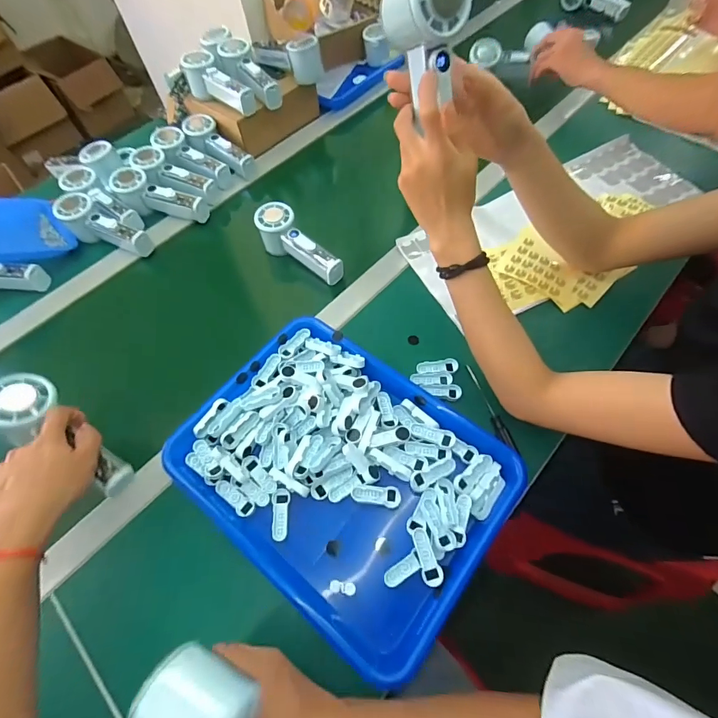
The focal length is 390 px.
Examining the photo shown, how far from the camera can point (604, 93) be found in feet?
2.31

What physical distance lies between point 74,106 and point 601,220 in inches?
97.15

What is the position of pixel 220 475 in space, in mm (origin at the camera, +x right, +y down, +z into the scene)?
(-156, 132, 439)

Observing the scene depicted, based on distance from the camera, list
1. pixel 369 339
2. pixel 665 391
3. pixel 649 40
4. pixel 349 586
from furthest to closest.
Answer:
pixel 649 40, pixel 369 339, pixel 349 586, pixel 665 391

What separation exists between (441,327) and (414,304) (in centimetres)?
5.7

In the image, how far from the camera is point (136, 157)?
0.65 m

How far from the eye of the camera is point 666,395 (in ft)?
1.04

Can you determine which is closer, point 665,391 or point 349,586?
point 665,391

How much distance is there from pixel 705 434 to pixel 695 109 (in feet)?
1.89

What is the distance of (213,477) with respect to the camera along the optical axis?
438 mm

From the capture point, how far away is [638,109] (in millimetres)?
695

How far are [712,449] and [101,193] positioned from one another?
93.8 cm

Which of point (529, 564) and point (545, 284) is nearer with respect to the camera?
point (545, 284)

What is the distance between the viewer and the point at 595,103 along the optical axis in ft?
2.37

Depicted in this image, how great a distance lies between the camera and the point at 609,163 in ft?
2.12

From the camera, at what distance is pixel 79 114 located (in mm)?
1941

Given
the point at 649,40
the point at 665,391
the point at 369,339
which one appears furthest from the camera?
the point at 649,40

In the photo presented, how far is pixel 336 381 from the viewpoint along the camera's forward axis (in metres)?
0.47

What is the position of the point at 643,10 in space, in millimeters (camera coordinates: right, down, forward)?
(817, -1000, 1115)

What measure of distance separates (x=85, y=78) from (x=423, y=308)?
7.598ft

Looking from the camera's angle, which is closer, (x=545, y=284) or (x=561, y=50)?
(x=545, y=284)

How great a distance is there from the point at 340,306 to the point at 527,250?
11.10 inches

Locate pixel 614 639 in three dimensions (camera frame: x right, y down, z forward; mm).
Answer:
(524, 575, 796)
